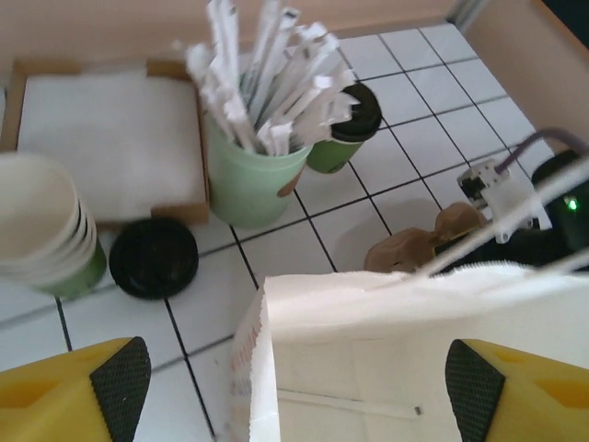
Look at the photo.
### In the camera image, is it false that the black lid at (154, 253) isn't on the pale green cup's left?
yes

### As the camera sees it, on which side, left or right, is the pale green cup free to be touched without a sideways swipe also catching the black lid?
right

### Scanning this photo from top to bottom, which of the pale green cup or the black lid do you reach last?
the black lid

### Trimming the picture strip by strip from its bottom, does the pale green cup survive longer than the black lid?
yes

